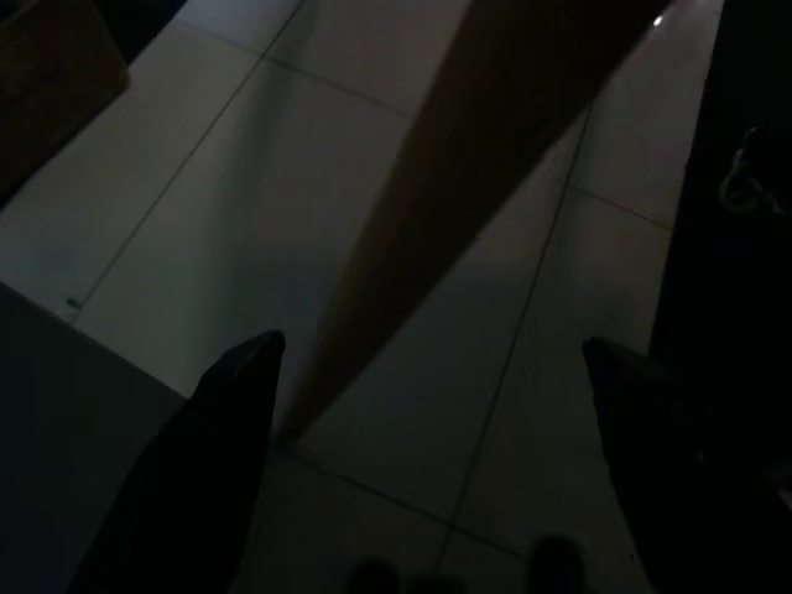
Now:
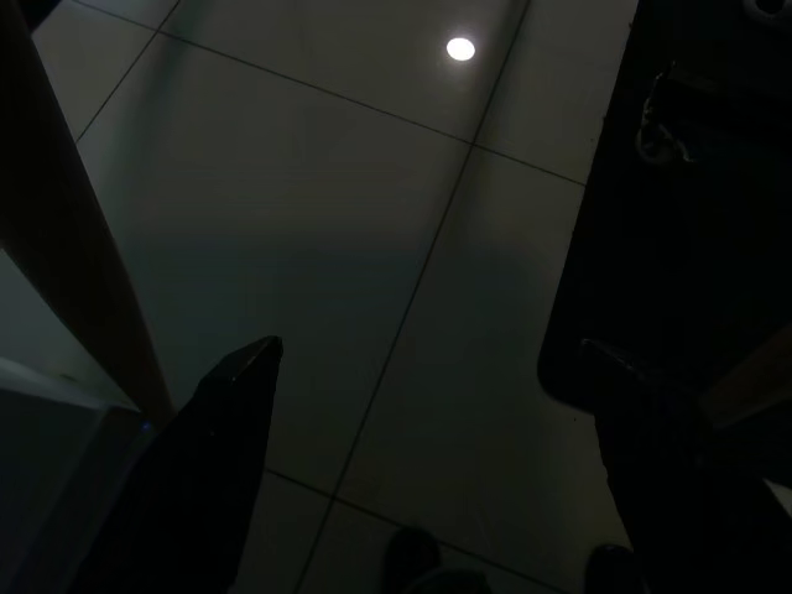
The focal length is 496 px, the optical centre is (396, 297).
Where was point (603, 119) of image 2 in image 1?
[685, 167]
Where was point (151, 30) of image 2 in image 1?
[256, 55]
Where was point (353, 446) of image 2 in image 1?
[469, 475]
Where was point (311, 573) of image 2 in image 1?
out of view
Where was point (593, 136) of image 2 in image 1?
[676, 183]
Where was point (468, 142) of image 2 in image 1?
[562, 183]
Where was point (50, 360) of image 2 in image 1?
[165, 378]
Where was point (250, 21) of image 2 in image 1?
[351, 54]
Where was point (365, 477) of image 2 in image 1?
[482, 507]
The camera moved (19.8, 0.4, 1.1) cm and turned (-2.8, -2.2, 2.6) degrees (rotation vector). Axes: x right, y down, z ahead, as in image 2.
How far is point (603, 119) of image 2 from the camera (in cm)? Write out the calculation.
In image 1: (685, 167)
Lens distortion: small
Without the rotation = (685, 167) rotated by (2.8, 2.2, -2.6) degrees = (709, 123)
Parallax in x = 709 - 603 = 106 px
Pixels from centre = 709 - 396 = 313 px
Depth = (focal length · move right - pixels from centre · move ahead) / parallax = (496 · 19.8 - 313 · 1.1) / 106 = (9820.8 - 344.3) / 106 = 9476.5 / 106 = 89.4 cm
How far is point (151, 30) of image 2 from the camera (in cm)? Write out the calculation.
In image 1: (256, 55)
Lens distortion: small
Without the rotation = (256, 55) rotated by (2.8, 2.2, -2.6) degrees = (262, 33)
Parallax in x = 262 - 151 = 111 px
Pixels from centre = 262 - 396 = -134 px
Depth = (focal length · move right - pixels from centre · move ahead) / parallax = (496 · 19.8 - (-134) · 1.1) / 111 = (9820.8 - (-147.4)) / 111 = 9968.2 / 111 = 89.8 cm
